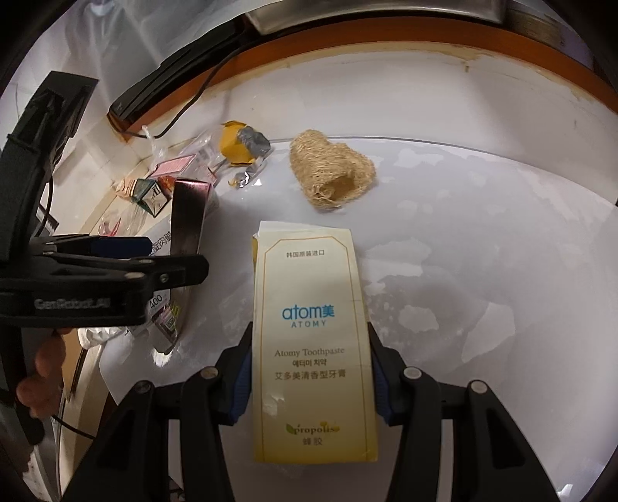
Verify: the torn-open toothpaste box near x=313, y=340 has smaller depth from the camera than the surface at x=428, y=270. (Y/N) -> Y
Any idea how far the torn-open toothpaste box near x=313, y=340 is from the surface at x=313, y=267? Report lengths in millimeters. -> 34
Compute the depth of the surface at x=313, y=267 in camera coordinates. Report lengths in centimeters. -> 11.0
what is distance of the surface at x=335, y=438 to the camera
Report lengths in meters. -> 0.070
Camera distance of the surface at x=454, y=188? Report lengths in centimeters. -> 16.8
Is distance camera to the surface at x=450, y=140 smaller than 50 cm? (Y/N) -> Y
